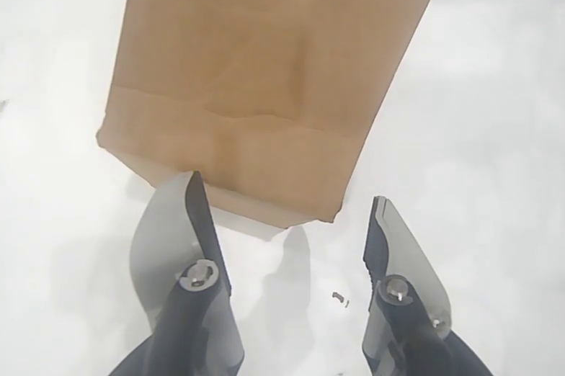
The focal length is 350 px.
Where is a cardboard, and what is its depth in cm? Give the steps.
Position in the image: (267, 30)
Opposite edges: (127, 2), (377, 109)
Span in pixels = sqrt((377 - 127)**2 + (109 - 2)**2) = 272 px
Actual span ~ 8.5 cm
Depth = focal length * actual span / span in pixels = 350 * 8.5 / 272 = 10.9 cm
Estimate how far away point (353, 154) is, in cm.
12.2
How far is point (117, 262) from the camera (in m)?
0.17
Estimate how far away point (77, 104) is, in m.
0.18
